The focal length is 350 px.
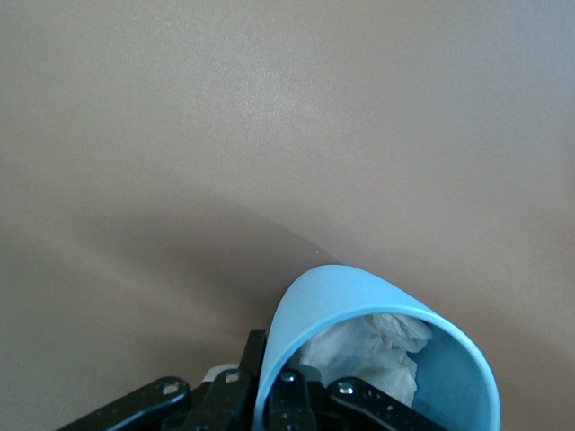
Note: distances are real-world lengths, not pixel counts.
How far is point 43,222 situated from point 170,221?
7.0cm

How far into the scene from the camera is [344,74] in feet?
0.64

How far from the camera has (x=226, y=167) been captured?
196mm

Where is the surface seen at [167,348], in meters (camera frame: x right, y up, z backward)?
(-0.074, -0.078, -0.209)

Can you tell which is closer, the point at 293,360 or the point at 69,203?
the point at 293,360

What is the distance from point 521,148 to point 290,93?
142 millimetres

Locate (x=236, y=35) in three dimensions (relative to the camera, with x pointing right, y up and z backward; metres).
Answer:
(-0.029, 0.099, -0.187)

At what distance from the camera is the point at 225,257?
0.20 metres

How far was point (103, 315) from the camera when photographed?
20.4 centimetres

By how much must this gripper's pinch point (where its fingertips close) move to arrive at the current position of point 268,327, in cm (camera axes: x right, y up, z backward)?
(-0.3, -0.3, -4.6)

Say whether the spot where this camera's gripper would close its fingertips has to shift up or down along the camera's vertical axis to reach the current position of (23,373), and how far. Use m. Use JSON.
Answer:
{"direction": "down", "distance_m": 0.030}

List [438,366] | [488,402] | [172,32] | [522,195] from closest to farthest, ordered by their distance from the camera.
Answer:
[488,402] < [438,366] < [172,32] < [522,195]

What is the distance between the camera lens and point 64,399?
209 millimetres

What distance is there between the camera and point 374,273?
8.32 inches

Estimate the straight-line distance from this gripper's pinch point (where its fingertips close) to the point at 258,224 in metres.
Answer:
0.07

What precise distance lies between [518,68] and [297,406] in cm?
21.7

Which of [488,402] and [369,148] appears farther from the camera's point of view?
[369,148]

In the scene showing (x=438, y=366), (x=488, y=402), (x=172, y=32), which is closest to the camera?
(x=488, y=402)

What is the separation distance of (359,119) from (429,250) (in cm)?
8.9

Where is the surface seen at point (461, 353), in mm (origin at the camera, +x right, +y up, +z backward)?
(66, -52, -134)

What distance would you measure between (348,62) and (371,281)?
0.12 metres

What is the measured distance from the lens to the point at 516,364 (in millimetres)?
228

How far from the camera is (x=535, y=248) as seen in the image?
217 millimetres

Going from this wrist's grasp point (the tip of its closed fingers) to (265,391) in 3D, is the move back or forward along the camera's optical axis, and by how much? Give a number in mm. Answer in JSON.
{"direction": "back", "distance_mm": 56}

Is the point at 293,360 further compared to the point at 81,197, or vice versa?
the point at 81,197

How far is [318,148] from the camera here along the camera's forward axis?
19.8 centimetres

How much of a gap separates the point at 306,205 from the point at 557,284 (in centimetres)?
17.1
